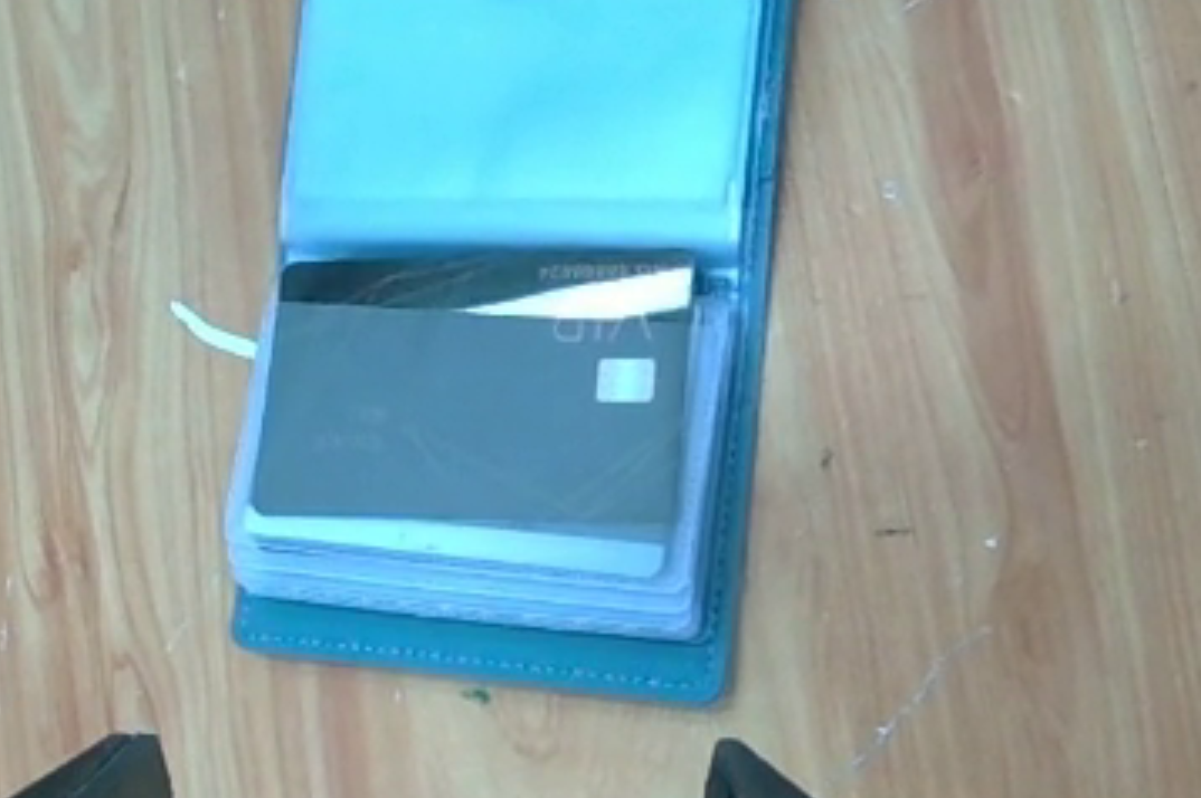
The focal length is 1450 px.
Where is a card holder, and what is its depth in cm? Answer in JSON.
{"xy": [545, 21], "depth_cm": 28.3}
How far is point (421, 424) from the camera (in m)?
0.283
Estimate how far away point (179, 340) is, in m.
0.320
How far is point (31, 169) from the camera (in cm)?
33.4
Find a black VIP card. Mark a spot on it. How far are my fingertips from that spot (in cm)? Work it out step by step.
Where the fingertips would meet: pixel (418, 775), depth ≈ 14.9 cm
Black VIP card: pixel (474, 393), depth ≈ 28.0 cm
Ahead = object depth − fingertip depth = 28.0 − 14.9 = 13.1 cm
Right of the fingertips ≈ 0.6 cm
Down from the fingertips ≈ -5.7 cm
Straight-line distance = √(ahead² + right² + down²) = √(13.1² + 0.6² + (-5.7)²) = 14.3 cm
